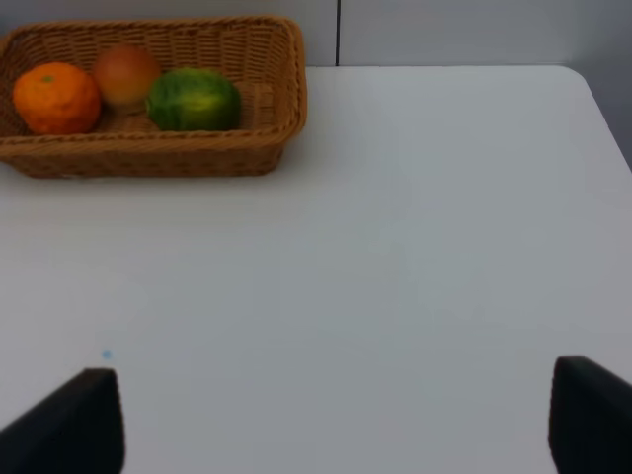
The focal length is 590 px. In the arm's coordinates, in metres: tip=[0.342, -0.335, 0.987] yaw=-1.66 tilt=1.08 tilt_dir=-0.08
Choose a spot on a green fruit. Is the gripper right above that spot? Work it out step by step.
Green fruit: pixel (190, 99)
Where the gripper would land: below the picture
Gap right in the picture ≈ -0.117 m
Gap up in the picture ≈ 0.378 m
Picture right, in the arm's axes = (cos(yaw), sin(yaw)) = (cos(-1.66), sin(-1.66)) = (-0.089, -0.996)
Picture up, in the arm's axes = (-sin(yaw), cos(yaw)) = (0.996, -0.089)
Move = gap right × picture right + gap up × picture up = -0.117 × (-0.089, -0.996) + 0.378 × (0.996, -0.089) = (0.387, 0.083) m
Goal = tip + move = (0.342, -0.335) + (0.387, 0.083) = (0.729, -0.252) m
Distance to move = √(0.387² + 0.083²) = 0.396 m
Lined up (within 0.02 m)? 0.396 ≥ 0.02, so no
